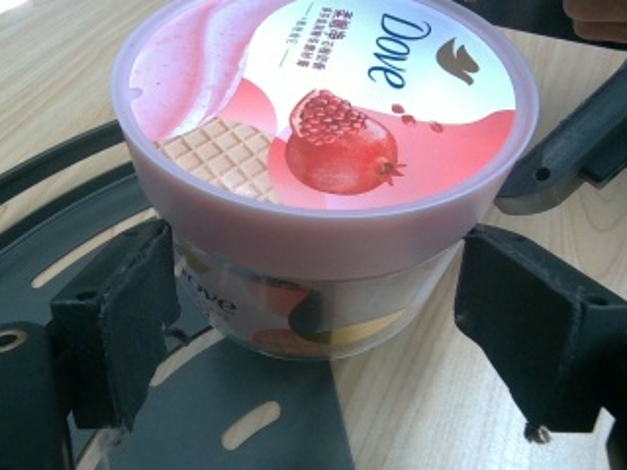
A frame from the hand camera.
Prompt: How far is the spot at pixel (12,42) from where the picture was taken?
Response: about 12.6 inches

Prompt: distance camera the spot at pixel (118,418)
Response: about 2.6 inches

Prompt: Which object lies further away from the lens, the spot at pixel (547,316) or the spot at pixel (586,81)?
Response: the spot at pixel (586,81)

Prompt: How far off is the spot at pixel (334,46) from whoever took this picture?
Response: about 3.5 inches

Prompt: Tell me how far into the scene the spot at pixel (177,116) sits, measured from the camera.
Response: about 3.1 inches

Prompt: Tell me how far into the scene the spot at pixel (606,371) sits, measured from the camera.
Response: about 2.7 inches

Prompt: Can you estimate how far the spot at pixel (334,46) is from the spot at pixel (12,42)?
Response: about 14.0 inches

